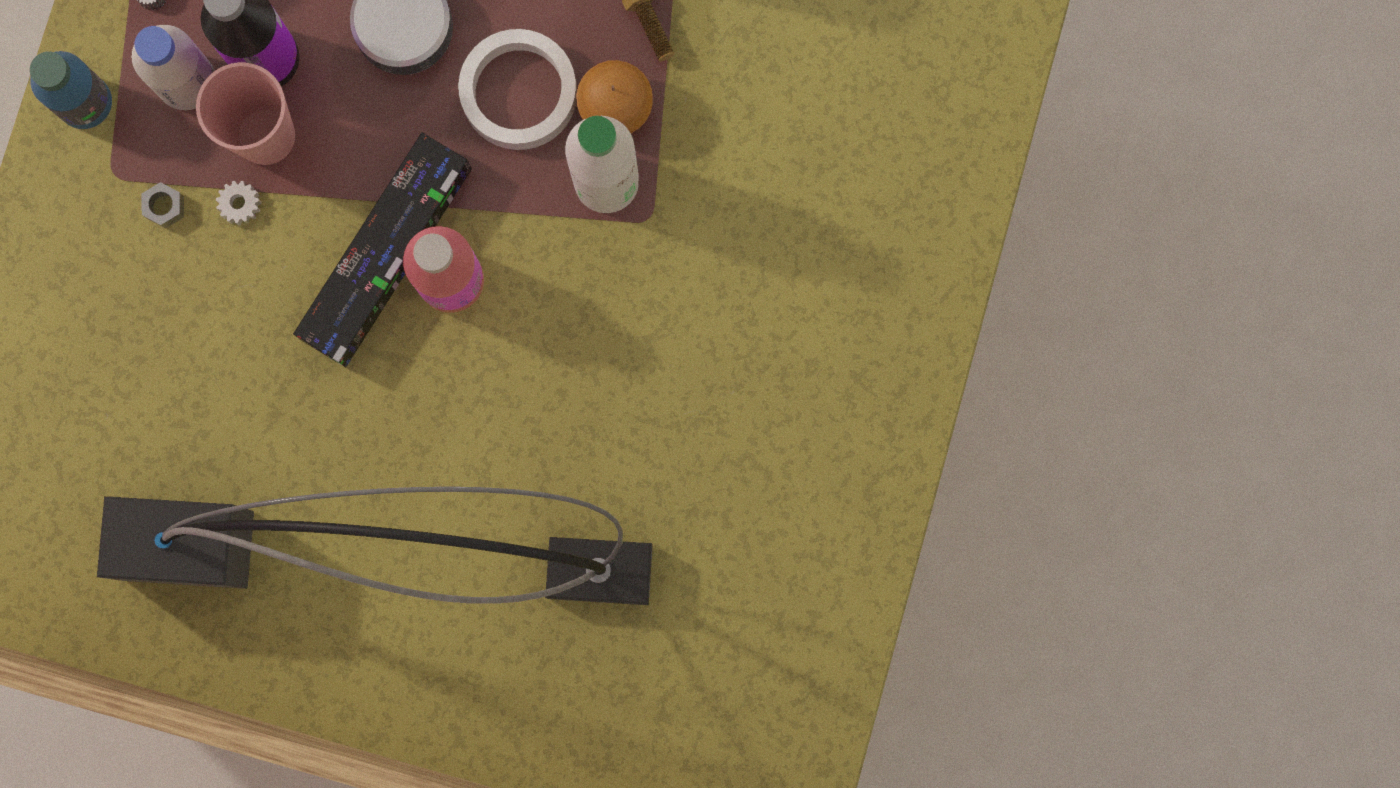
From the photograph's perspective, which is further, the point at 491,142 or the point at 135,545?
the point at 491,142

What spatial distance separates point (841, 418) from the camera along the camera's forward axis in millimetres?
1897

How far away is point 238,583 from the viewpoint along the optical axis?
1.842 metres

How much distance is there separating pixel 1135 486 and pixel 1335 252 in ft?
1.221

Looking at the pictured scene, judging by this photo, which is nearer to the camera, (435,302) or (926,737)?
(435,302)

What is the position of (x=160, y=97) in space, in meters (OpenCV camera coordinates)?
(-0.459, -0.252, 1.903)

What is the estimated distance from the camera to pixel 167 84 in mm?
1848

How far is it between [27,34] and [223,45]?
3.317 ft

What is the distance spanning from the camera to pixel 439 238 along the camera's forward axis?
1784 mm

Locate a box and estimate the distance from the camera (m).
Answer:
(382, 250), 1.876 m

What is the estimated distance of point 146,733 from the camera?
2.607 meters

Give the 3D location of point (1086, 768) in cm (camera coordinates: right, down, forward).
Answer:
(44.9, 43.5, 260.0)

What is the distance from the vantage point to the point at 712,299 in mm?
1910

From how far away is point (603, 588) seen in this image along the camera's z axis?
184.7cm

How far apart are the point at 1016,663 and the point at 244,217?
3.731ft

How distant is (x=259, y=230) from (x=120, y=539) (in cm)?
29.8

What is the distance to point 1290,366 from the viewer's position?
265.5cm
